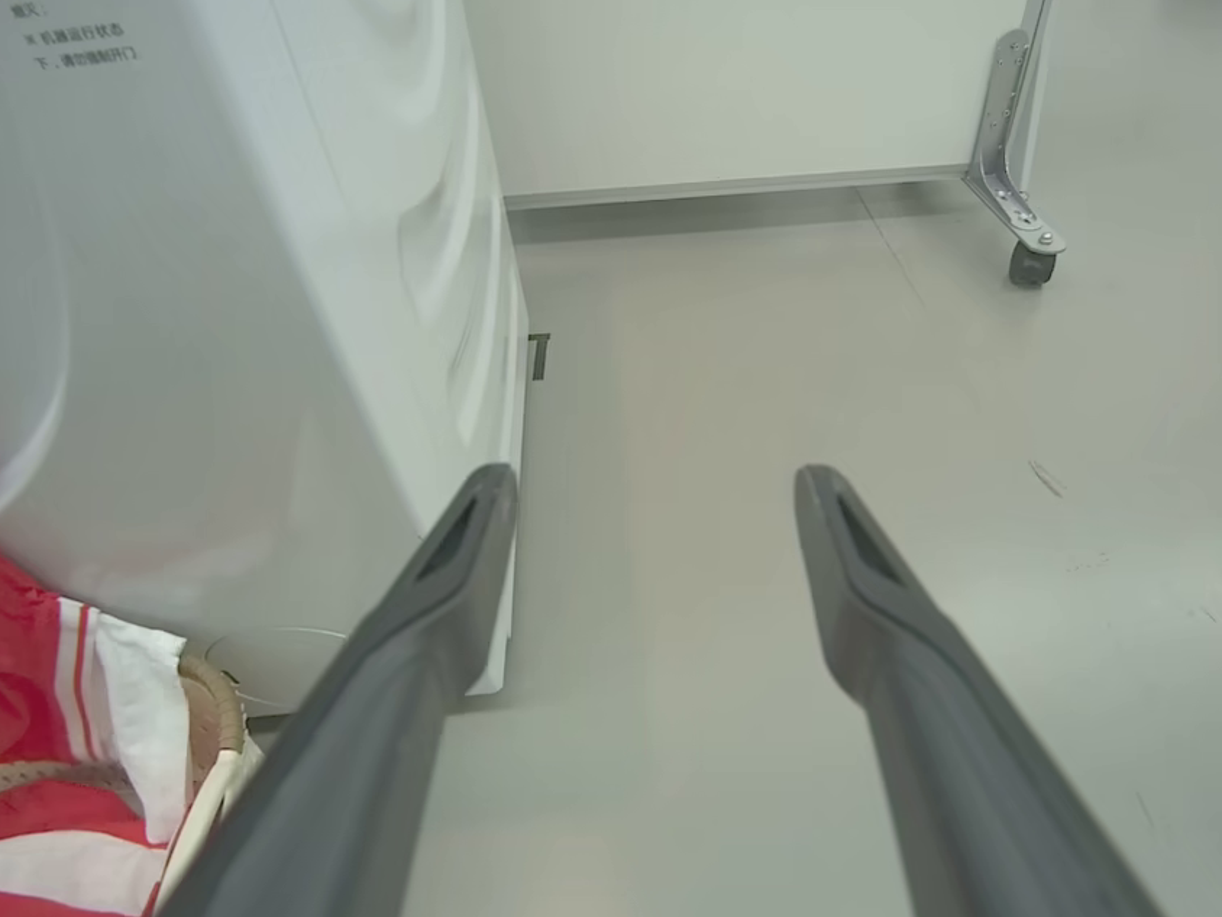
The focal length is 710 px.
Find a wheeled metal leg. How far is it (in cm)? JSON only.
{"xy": [991, 177], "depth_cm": 89.9}
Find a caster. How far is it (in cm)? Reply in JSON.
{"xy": [1028, 271], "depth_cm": 81.6}
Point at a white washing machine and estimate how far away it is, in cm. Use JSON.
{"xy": [115, 107], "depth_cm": 21.0}
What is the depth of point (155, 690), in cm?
37.4
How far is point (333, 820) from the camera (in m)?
0.060
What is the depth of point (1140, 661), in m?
0.504
